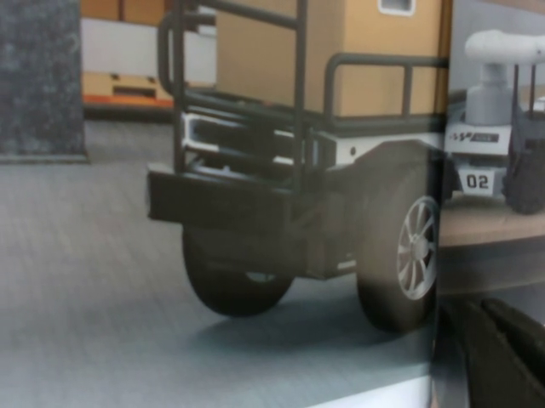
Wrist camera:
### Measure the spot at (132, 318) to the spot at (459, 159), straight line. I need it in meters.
0.084 m.

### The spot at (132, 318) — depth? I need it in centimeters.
9.9 cm.

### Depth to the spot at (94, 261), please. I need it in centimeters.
9.5 cm.

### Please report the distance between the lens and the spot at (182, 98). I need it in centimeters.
9.8 cm.

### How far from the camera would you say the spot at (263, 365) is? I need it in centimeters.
11.2 cm.

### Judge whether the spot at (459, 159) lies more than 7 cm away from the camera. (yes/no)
Yes.

